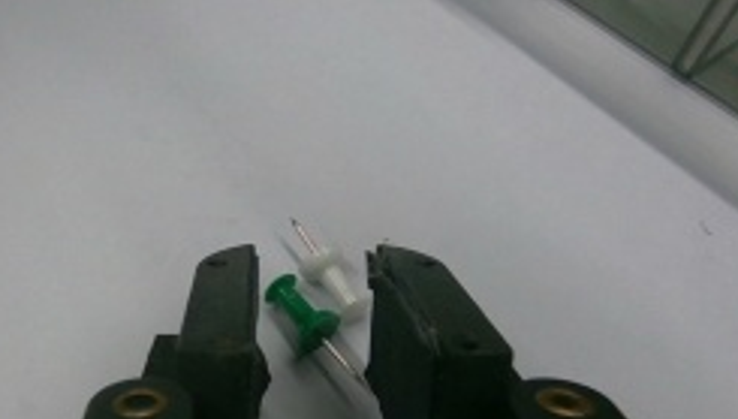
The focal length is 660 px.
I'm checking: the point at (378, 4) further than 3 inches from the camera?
Yes

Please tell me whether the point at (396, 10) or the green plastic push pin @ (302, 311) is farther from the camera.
The point at (396, 10)

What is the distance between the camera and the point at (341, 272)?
4.7 inches

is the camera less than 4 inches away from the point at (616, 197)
No

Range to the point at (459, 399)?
2.7 inches

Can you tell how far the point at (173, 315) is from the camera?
4.6 inches

